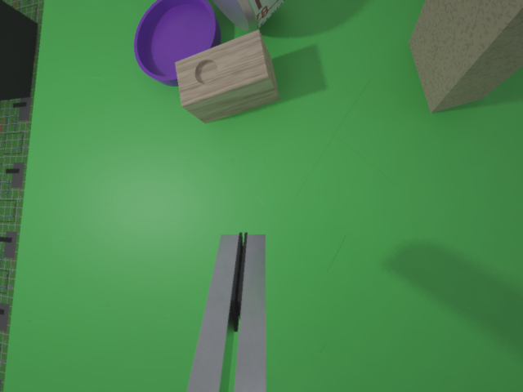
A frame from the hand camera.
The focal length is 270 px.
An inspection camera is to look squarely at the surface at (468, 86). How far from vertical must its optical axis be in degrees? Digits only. 90
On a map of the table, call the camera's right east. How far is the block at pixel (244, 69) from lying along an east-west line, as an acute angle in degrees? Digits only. 11
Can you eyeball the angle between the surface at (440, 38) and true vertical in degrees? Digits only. 0
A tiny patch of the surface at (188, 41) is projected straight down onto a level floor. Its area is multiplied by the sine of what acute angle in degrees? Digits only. 90
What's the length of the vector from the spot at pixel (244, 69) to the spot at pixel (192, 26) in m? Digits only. 0.09
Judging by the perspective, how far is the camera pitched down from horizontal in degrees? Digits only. 73
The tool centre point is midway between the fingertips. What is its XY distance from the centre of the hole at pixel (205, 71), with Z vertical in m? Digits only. 0.12
